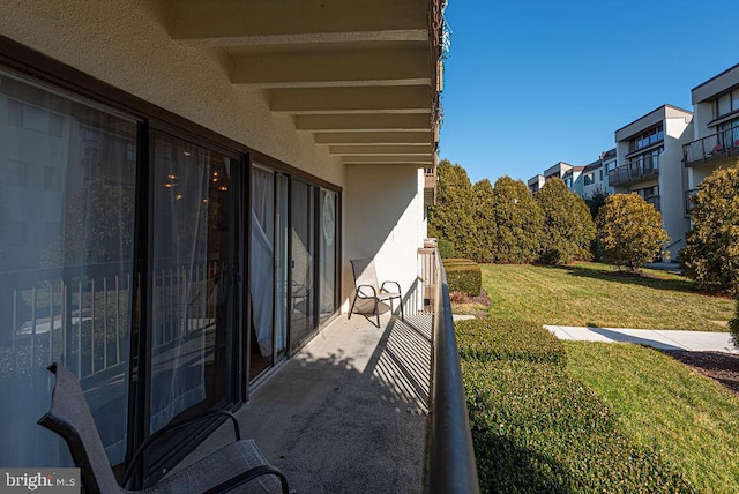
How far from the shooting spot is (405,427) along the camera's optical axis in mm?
2824

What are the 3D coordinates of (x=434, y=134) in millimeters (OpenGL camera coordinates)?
(653, 1127, -3930)

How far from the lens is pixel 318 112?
347cm

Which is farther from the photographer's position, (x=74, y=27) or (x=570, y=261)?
(x=570, y=261)

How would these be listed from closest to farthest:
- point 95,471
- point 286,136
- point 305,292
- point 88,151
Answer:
point 95,471, point 88,151, point 286,136, point 305,292

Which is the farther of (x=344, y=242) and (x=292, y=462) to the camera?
(x=344, y=242)

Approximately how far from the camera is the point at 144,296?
2010 millimetres

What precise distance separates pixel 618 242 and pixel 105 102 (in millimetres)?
14964

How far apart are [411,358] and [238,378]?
1.98 m

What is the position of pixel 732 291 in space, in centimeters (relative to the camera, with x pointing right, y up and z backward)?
(886, -108, -958)

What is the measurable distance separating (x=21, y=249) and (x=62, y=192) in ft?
0.94

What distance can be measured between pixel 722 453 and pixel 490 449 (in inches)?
84.3

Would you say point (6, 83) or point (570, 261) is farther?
point (570, 261)

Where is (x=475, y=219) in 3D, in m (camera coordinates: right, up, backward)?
(4.62, 1.19, -17.16)

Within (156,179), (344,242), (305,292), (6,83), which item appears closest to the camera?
(6,83)

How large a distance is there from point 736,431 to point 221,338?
438 cm

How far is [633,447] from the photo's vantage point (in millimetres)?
2465

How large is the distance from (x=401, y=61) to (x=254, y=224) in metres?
1.82

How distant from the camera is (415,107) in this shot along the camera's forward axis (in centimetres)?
326

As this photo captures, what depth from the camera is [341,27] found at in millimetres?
2055

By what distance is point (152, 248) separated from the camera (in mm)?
2064

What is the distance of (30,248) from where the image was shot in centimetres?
147

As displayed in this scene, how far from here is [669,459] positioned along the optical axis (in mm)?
2840
